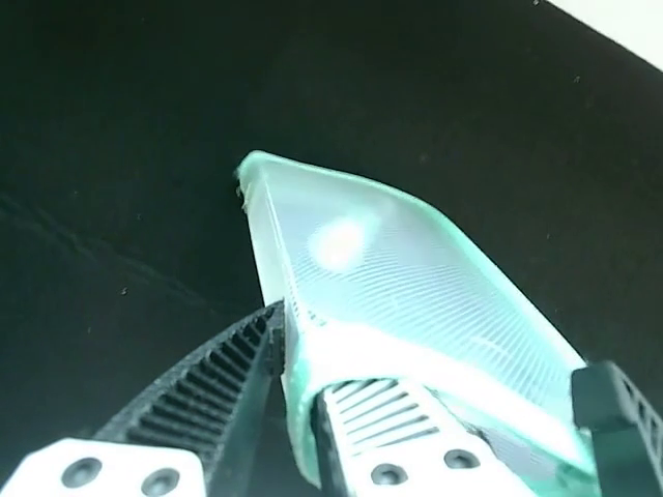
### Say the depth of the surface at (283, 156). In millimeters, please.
279 millimeters from the camera.

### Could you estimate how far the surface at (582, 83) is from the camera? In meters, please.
Roughly 0.319 meters.

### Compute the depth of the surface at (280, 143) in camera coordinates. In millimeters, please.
Looks like 279 millimeters.

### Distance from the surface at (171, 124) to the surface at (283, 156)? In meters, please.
About 0.065 meters.

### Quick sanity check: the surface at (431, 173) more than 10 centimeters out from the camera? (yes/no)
yes

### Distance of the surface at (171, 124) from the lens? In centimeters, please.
Somewhere near 26.8 centimeters.

